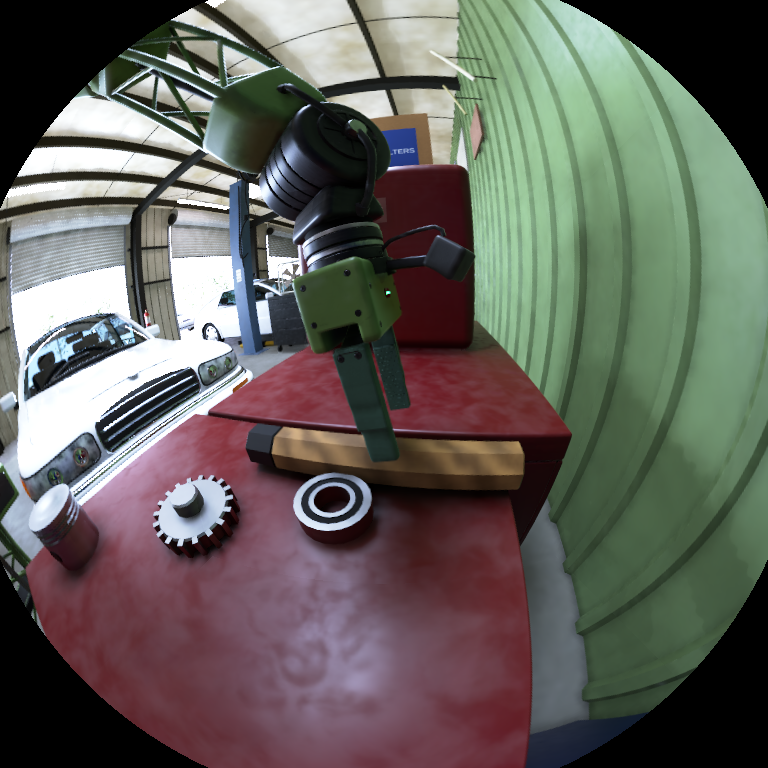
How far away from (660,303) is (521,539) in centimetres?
71.9

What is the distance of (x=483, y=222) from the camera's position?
103.43 inches

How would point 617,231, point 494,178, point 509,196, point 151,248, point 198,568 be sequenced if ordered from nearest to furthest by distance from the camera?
point 198,568 → point 617,231 → point 509,196 → point 494,178 → point 151,248

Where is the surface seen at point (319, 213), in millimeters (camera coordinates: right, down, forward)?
(-43, -113, 138)

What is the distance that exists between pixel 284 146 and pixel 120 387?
1437 mm

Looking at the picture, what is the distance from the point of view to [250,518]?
0.204 m

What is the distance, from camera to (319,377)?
1.731ft

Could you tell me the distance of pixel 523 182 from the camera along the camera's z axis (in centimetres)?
117.0

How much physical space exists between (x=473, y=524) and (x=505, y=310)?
2.219 m

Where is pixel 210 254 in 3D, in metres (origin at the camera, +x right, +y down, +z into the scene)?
(-6.349, -4.739, 6.951)

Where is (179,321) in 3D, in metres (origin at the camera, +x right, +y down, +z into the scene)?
(-9.939, -3.038, 9.313)

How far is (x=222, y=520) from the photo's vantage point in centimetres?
17.6

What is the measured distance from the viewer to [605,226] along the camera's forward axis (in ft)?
1.784

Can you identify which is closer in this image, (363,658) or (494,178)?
(363,658)

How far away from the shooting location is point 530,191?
42.71 inches

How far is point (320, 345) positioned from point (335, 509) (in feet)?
0.526

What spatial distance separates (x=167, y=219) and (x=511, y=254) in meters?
9.451

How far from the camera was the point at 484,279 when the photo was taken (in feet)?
9.631

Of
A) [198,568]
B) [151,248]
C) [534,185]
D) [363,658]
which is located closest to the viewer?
[363,658]

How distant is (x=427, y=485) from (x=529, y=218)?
1.736 m

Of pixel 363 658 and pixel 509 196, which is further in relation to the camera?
pixel 509 196

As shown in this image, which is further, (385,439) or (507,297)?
(507,297)

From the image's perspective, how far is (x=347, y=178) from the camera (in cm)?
13.1
